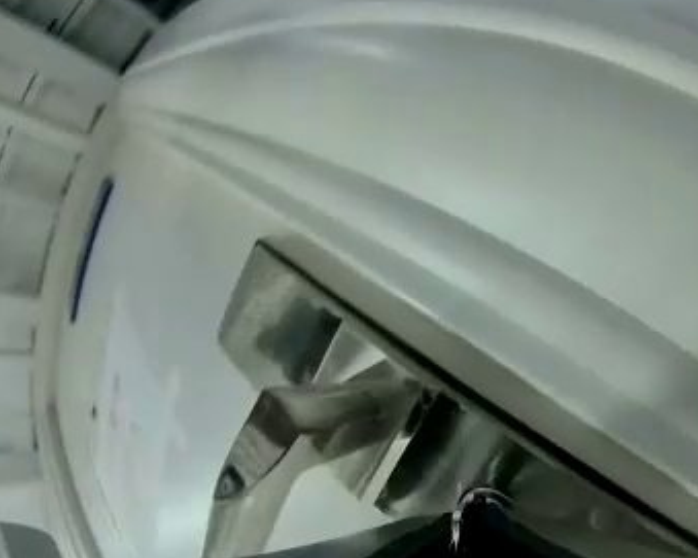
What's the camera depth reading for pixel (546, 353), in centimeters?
7.8 centimeters
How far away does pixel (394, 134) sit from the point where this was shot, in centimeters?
12.4 centimeters
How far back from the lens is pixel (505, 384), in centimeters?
10.4 centimeters
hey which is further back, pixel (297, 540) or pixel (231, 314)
Pixel (231, 314)
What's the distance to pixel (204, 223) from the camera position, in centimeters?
27.9 centimeters
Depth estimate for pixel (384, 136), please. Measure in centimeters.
12.7 centimeters
